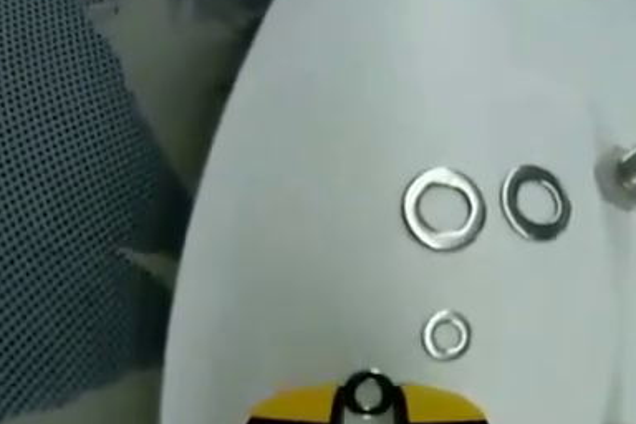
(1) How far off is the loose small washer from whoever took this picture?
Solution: 0.128 metres.
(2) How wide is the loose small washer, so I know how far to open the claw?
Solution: 0.020 metres.
